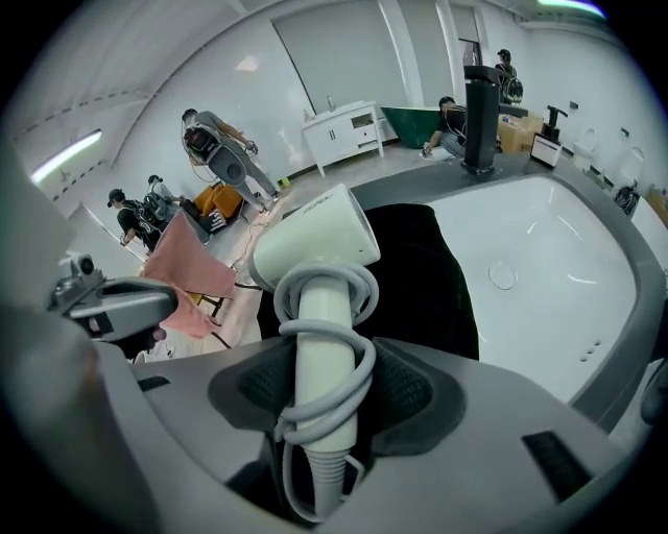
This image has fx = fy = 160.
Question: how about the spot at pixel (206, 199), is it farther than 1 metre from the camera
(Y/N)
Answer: Y.

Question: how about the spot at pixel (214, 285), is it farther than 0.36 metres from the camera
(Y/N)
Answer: Y.

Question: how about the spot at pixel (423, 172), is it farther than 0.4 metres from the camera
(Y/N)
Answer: N.

